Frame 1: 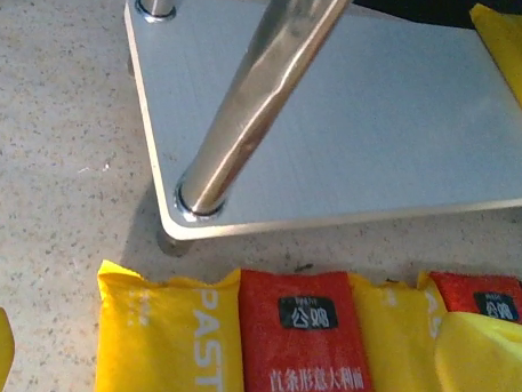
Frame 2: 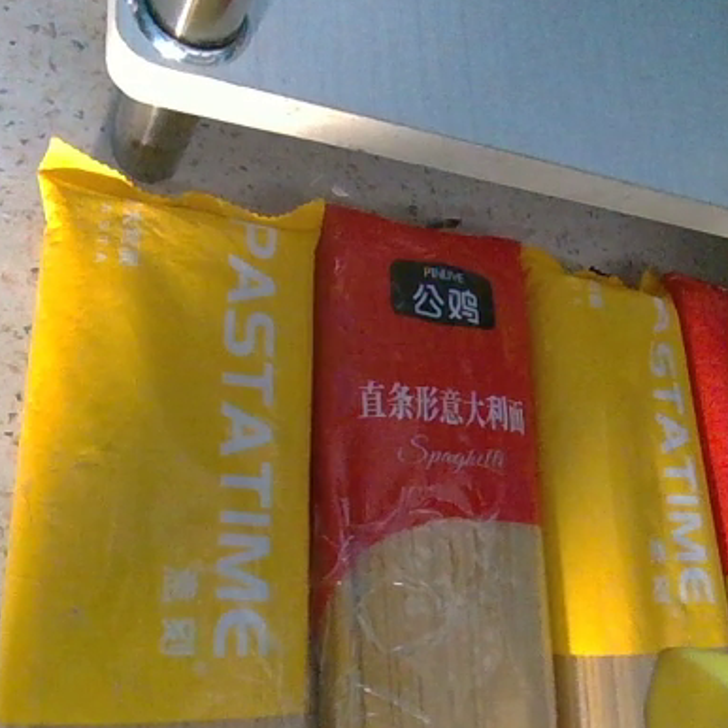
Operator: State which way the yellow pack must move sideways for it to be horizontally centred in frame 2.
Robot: Right.
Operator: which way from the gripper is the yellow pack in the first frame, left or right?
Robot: Left.
